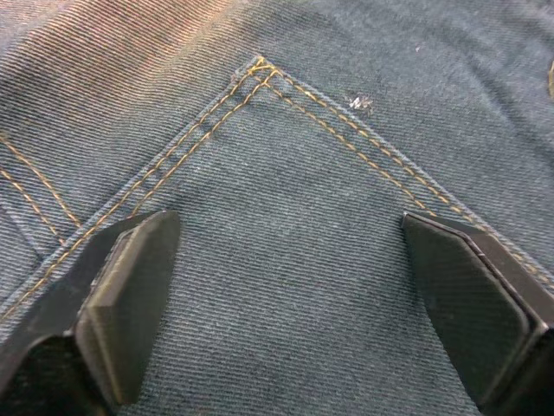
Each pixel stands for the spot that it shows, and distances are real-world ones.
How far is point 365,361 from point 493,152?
0.077 m

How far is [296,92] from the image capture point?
11.4 cm

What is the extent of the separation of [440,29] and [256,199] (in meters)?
0.089

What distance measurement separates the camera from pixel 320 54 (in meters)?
0.118

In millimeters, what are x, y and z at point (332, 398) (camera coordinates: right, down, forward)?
(15, 50, 90)

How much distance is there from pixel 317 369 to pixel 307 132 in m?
0.071

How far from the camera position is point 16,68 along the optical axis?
4.07 inches

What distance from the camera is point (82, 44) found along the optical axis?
110mm

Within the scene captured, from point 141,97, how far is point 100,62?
0.018 metres

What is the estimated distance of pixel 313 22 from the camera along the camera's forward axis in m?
0.119

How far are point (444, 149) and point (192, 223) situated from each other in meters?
0.081

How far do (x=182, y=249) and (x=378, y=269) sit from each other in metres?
0.059

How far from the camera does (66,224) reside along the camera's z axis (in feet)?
0.319

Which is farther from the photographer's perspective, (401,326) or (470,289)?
(401,326)

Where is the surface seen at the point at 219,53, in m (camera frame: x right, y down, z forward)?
(-0.019, -0.053, 0.117)

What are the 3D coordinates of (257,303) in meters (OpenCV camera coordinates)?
(-0.005, 0.027, 0.095)

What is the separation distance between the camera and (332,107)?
114mm

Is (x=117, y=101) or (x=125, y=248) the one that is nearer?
(x=125, y=248)

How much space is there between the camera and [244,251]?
10.0 cm

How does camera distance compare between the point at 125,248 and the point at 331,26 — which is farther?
the point at 331,26

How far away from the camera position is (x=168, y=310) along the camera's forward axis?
0.093 m
